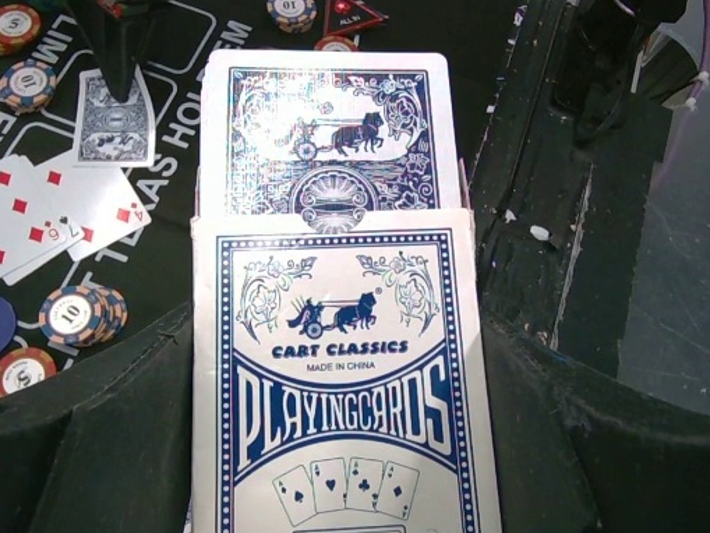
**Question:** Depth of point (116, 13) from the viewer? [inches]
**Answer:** Around 14.4 in.

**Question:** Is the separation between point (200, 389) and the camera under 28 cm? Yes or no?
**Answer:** yes

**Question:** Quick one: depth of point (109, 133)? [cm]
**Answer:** Its depth is about 43.3 cm.

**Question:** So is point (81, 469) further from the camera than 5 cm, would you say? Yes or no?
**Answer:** no

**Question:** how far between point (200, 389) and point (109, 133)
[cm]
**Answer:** I get 38.4 cm.

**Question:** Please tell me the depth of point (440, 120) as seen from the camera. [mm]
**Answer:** About 141 mm.

